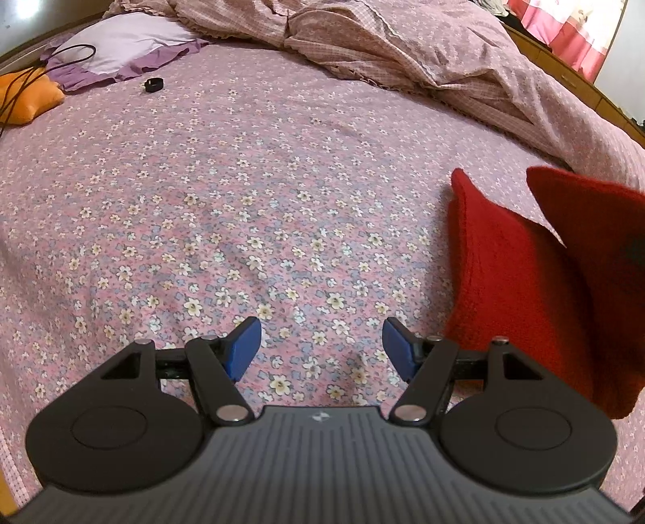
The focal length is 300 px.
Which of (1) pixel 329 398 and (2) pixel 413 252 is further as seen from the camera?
(2) pixel 413 252

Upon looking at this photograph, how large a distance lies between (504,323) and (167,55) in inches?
25.64

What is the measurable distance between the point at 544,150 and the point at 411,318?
56.7 cm

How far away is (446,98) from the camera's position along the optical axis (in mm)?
494

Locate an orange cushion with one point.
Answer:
[24, 97]

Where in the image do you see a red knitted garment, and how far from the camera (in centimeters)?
[512,278], 20.3 centimeters

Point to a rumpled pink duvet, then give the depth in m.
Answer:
(423, 53), 0.454 m

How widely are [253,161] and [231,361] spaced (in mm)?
223

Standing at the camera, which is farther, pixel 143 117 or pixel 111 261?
pixel 143 117

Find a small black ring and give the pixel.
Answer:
[154, 85]

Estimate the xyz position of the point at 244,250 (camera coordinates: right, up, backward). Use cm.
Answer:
(-5.4, 0.2, -20.7)

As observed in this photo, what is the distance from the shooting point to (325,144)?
1.060 ft

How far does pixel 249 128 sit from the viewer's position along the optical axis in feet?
1.034

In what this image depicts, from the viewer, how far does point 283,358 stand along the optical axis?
0.169m

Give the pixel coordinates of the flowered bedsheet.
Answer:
[242, 194]

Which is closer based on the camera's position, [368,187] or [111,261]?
[111,261]

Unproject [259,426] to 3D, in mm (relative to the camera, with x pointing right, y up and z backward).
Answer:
(-13, -37, -56)

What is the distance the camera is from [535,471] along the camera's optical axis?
0.034 metres

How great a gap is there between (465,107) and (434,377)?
0.576m

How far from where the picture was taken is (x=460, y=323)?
167mm

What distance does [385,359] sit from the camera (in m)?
0.181

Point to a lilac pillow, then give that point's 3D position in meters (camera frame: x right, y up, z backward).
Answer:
(121, 44), at (-0.400, 0.415, -0.389)

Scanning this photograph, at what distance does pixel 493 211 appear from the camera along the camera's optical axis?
0.249m
